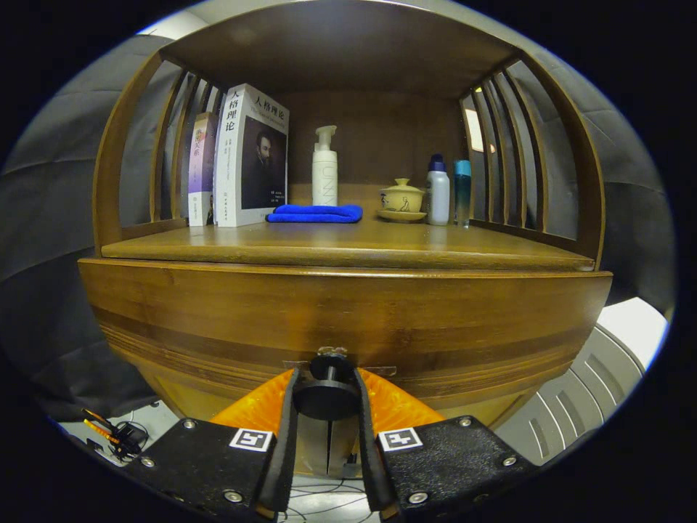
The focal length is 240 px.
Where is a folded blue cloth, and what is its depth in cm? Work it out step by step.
Location: (316, 213)
Edge pixels: (269, 213), (361, 213)
Size in pixels = 361 − 269 = 92 px
True size ≈ 14.4 cm
Distance from the camera = focal length × true size / size in pixels = 240 × 14.4 / 92 = 37.6 cm
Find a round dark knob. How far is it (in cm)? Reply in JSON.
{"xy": [327, 395], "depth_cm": 10.6}
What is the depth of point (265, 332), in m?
0.149
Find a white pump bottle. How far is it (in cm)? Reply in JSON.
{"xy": [324, 171], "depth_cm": 36.9}
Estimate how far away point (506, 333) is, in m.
0.134
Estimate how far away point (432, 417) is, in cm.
7.3
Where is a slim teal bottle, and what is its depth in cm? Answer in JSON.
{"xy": [462, 190], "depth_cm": 36.1}
